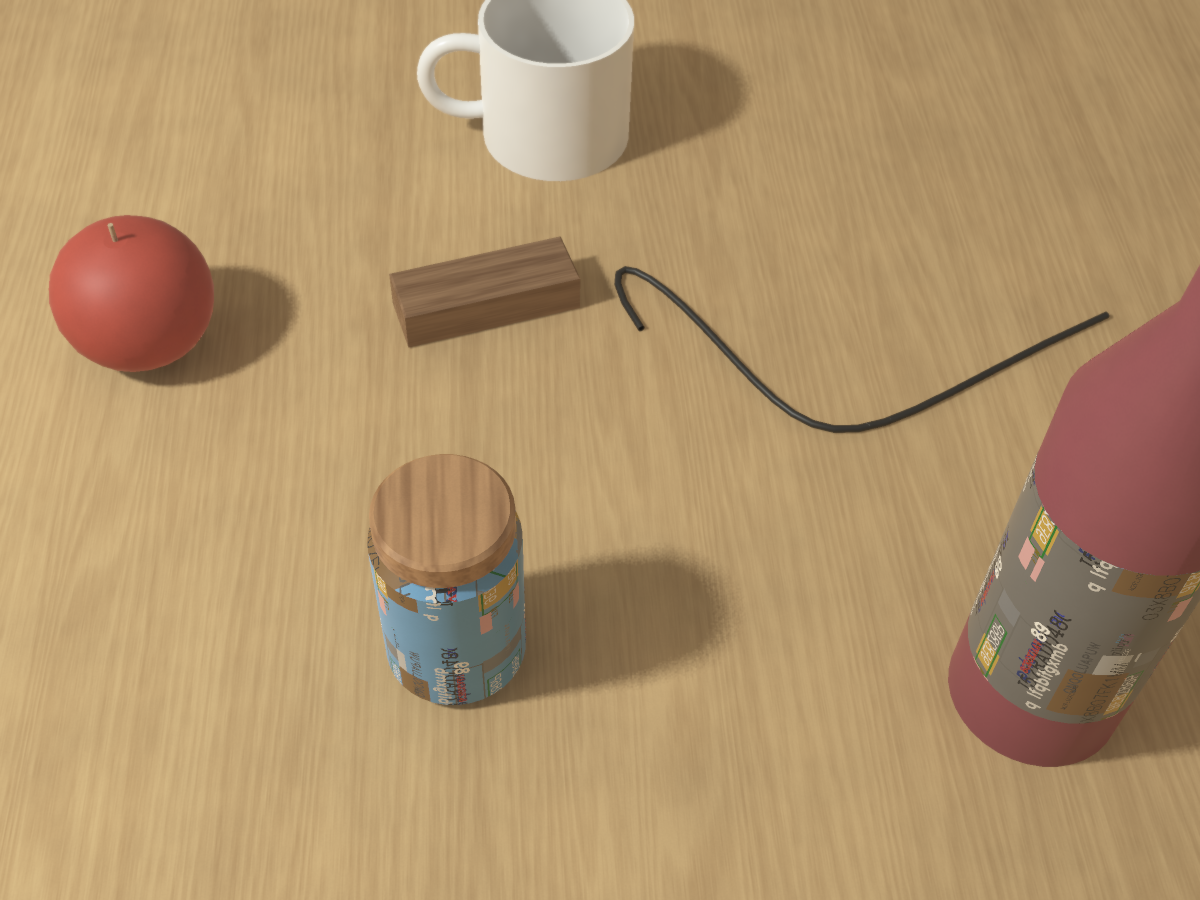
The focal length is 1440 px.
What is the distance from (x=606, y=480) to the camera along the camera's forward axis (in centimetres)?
71.4

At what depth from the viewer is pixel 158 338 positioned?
711 mm

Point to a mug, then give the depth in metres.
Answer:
[546,99], 0.804 metres

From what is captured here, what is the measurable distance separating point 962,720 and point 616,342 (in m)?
0.269

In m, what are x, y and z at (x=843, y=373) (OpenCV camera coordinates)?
(0.129, -0.040, 0.762)

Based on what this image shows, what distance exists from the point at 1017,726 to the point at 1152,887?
0.271ft

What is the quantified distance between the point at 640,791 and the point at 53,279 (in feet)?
1.245

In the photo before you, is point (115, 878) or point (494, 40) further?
point (494, 40)

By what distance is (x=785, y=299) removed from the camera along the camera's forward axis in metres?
0.795

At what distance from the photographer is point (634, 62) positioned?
0.923m

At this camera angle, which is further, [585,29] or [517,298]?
[585,29]

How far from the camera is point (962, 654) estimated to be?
625 mm

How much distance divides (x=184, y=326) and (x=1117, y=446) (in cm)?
45.1

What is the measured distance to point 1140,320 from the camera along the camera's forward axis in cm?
79.1

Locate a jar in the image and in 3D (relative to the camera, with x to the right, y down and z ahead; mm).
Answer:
(448, 577), at (-58, 49, 555)

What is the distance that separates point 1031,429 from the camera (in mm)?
741

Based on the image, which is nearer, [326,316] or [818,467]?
[818,467]

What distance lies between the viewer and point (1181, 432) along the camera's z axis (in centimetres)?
46.6

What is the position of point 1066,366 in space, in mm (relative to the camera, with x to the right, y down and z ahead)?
(249, -45, 769)
